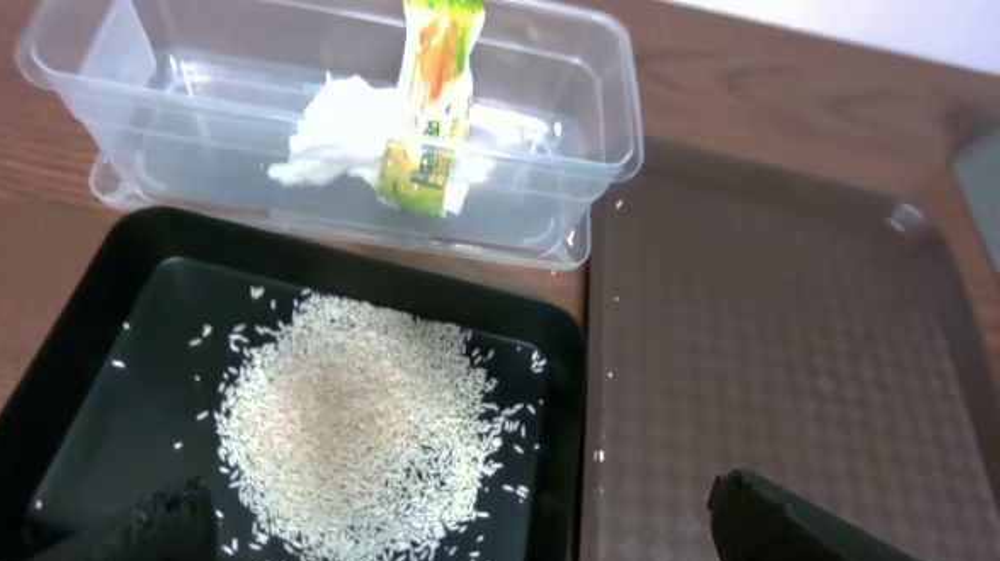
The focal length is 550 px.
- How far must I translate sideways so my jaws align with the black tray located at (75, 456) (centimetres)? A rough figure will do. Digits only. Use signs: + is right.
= -20
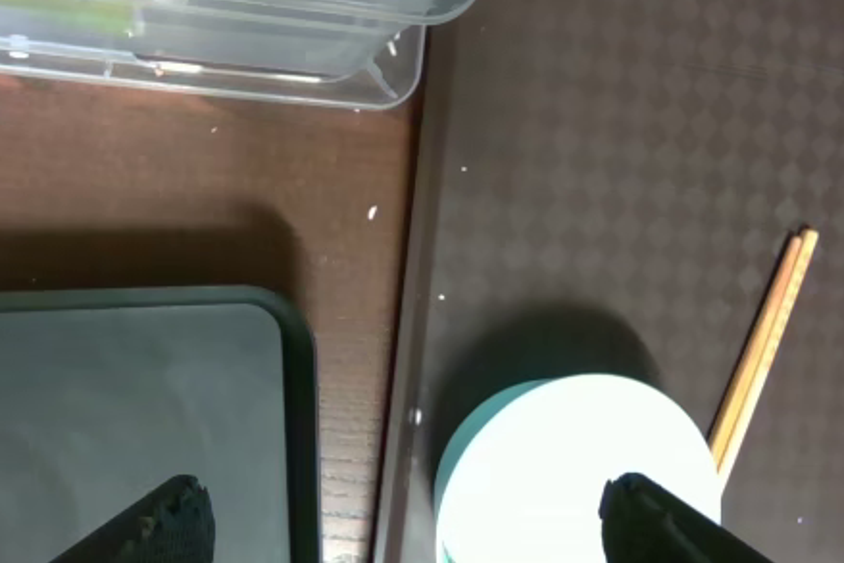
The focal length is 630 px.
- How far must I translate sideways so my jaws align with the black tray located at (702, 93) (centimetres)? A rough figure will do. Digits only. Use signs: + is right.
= +14
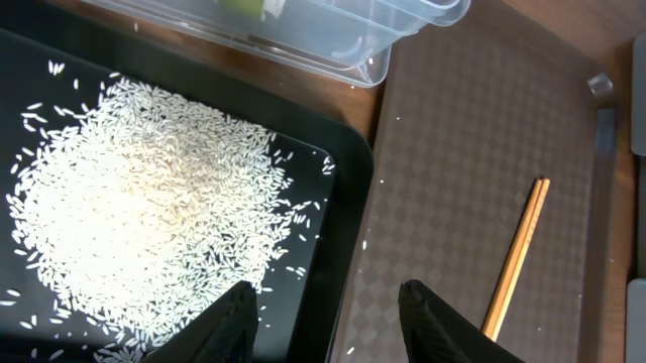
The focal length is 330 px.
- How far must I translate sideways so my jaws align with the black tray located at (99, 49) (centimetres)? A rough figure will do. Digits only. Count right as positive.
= -13
